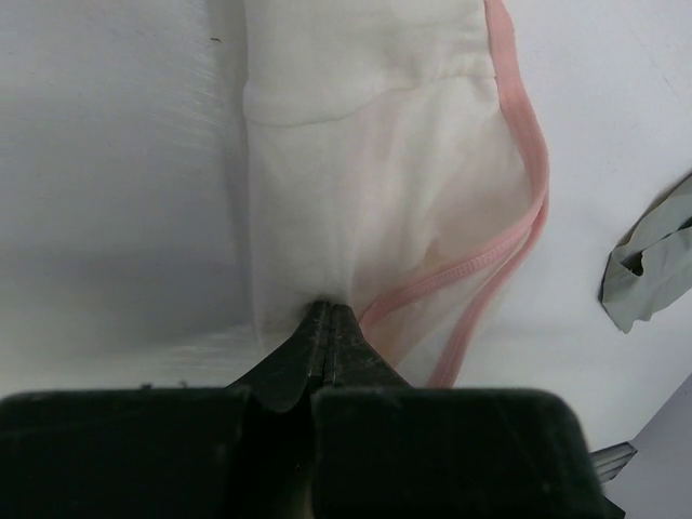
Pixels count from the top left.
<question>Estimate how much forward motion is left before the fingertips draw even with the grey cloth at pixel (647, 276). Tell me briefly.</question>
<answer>9.0 cm from the fingertips.</answer>
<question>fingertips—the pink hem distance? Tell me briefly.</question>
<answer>9.8 cm.</answer>
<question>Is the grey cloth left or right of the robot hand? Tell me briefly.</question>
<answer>Right, no doubt.</answer>
